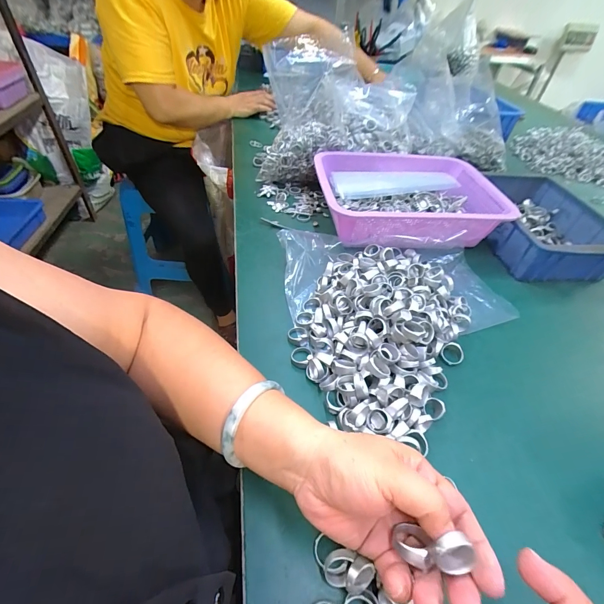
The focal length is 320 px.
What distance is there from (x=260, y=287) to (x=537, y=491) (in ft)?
1.220

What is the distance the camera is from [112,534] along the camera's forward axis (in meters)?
0.146

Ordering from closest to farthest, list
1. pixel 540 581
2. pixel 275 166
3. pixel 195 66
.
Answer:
pixel 540 581 < pixel 275 166 < pixel 195 66

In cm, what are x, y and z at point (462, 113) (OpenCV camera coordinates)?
(36.3, -42.5, 71.3)

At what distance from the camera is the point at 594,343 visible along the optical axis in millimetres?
414

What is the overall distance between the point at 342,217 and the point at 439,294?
172 millimetres

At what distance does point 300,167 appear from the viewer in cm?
62.2

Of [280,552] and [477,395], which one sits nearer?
[280,552]

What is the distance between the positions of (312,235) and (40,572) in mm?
461

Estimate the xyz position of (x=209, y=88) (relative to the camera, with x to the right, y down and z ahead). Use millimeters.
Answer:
(-260, -596, 884)

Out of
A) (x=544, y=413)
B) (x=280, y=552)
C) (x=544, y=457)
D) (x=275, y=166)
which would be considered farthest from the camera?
(x=275, y=166)

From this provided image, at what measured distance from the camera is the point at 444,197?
0.581 metres

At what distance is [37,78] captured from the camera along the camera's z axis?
121.7 cm

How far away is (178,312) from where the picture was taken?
11.73 inches

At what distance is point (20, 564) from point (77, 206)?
1.954m

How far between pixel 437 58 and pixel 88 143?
1.686 meters

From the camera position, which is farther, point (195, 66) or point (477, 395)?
point (195, 66)

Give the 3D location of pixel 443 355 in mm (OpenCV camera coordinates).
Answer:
(170, 64, 381)

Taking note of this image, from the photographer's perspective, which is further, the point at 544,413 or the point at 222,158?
the point at 222,158

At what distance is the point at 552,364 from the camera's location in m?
0.389

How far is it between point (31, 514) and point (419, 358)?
328 mm

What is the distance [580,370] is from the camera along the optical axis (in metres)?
0.386

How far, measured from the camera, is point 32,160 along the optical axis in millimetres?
1434
